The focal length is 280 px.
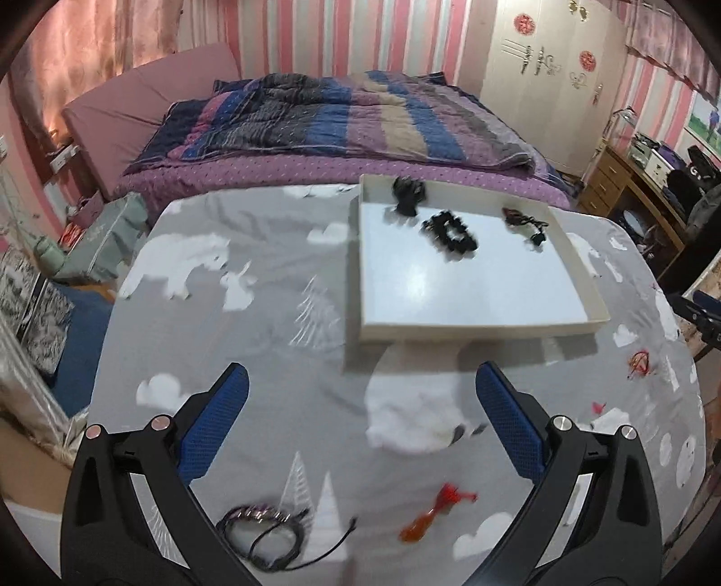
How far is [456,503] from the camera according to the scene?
17.1 cm

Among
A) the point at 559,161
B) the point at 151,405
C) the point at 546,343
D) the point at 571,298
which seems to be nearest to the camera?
the point at 151,405

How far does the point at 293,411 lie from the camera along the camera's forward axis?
0.215 metres

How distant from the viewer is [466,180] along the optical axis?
38.95 inches

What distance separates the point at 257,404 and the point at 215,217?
0.271 m

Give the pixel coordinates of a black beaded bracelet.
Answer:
(451, 231)

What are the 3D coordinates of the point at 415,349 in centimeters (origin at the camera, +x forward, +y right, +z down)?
(26.0, 5.3, 5.9)

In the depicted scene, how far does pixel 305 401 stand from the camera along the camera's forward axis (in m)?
0.222

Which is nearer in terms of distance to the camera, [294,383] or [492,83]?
[294,383]

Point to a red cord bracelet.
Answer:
(640,363)

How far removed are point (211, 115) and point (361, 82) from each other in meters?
1.214

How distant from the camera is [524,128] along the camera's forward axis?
195.0 cm

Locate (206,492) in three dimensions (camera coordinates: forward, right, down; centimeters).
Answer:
(15.8, -12.8, 17.0)

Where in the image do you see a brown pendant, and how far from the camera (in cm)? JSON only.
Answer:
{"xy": [523, 220], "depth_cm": 37.7}

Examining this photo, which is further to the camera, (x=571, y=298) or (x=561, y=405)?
(x=571, y=298)

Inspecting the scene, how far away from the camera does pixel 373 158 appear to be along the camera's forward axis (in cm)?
99.7

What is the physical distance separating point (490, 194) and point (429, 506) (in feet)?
1.376

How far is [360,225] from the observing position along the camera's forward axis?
1.143ft

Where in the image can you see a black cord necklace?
(266, 537)

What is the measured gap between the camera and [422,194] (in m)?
0.368

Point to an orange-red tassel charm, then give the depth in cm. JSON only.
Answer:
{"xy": [435, 512], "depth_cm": 16.7}

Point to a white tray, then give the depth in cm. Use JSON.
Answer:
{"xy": [478, 327], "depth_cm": 23.7}

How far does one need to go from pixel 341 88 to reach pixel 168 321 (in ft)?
5.390
